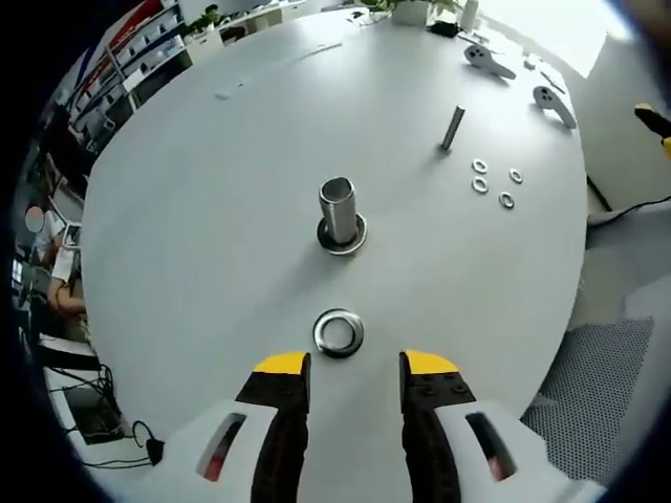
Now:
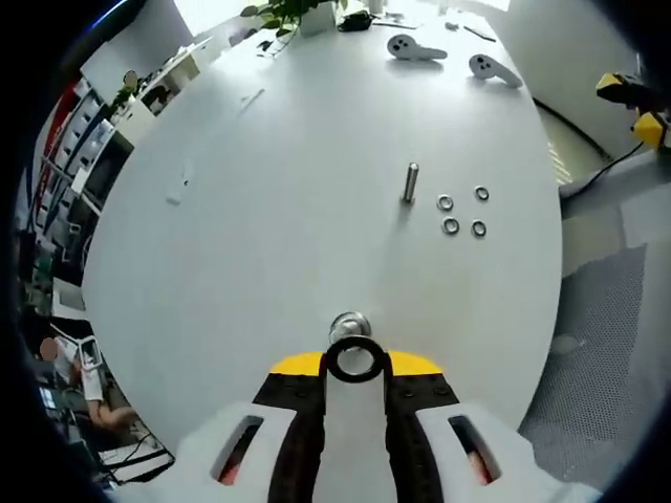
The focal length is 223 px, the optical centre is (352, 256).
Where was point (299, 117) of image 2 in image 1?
[367, 70]
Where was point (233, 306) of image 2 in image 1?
[229, 181]
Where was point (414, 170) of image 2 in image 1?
[460, 111]
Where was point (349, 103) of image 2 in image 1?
[416, 76]
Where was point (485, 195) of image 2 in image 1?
[520, 180]
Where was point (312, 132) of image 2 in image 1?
[375, 82]
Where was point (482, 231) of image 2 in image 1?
[511, 204]
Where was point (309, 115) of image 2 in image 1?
[377, 72]
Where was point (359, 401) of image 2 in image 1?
[310, 330]
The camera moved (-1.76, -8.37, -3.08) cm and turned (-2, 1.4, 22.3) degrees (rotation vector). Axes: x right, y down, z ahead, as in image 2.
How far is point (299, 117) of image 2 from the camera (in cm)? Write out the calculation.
Same point in image 1: (367, 70)
Lens distortion: too large to triangulate
Estimated depth: about 28.8 cm
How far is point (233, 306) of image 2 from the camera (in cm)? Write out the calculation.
Same point in image 1: (229, 181)
Lens distortion: too large to triangulate
Estimated depth: about 21.7 cm
